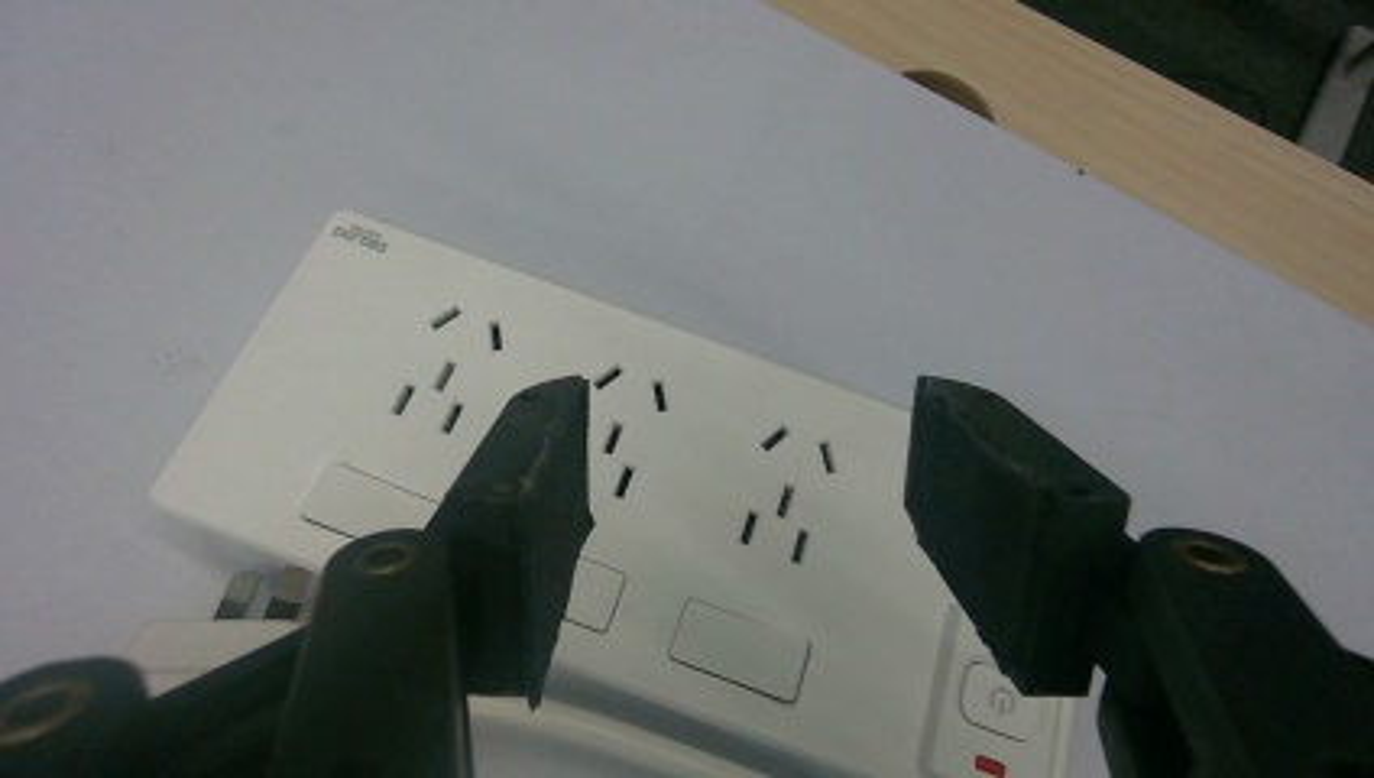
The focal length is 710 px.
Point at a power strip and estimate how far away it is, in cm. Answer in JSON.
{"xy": [766, 630], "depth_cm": 15.7}
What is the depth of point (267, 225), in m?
0.212
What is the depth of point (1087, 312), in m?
0.228
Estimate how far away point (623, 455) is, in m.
0.170
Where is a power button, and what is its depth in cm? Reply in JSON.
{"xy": [999, 711], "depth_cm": 15.4}
